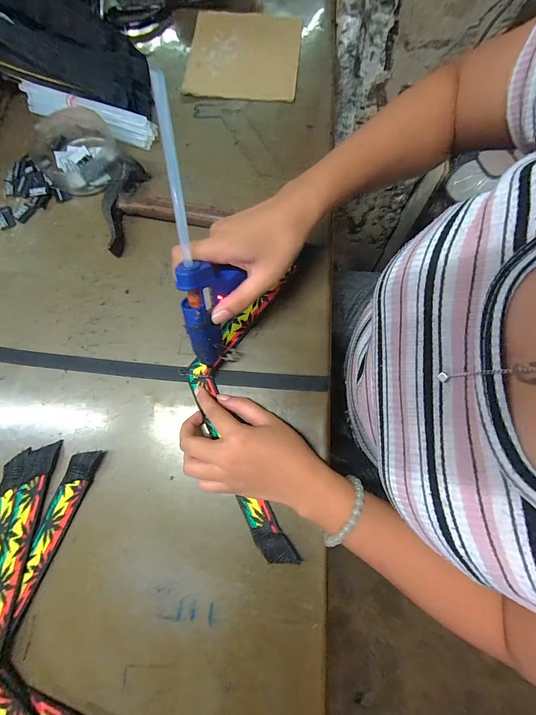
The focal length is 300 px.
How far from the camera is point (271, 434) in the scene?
0.273 meters

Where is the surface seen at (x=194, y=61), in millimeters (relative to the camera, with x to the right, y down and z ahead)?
(-106, -428, 438)

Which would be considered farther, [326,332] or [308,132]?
[308,132]

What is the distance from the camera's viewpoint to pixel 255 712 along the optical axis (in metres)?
0.264

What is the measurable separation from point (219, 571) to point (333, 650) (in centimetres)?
90.0

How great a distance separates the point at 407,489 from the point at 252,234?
22.2 cm

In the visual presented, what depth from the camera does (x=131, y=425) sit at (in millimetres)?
322

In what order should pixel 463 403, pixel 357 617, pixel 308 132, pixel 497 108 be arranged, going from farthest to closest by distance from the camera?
1. pixel 357 617
2. pixel 308 132
3. pixel 497 108
4. pixel 463 403

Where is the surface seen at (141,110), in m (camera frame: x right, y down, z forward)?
(-0.169, -0.329, 0.403)

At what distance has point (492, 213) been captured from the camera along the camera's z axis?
0.174 m

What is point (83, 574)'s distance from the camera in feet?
0.949

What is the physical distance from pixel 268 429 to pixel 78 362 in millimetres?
230

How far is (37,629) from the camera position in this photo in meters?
0.276

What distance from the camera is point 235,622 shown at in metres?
0.277

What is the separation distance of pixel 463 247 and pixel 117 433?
0.344 m

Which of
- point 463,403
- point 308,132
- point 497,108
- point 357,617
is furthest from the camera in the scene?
point 357,617

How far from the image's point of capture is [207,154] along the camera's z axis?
1.328 feet

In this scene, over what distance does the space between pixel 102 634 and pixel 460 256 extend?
422mm

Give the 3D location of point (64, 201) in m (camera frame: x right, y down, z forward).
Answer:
(-0.265, -0.203, 0.392)

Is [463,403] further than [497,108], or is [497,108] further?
[497,108]

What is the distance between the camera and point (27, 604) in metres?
0.280

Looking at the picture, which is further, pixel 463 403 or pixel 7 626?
pixel 7 626

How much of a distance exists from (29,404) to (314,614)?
0.358m
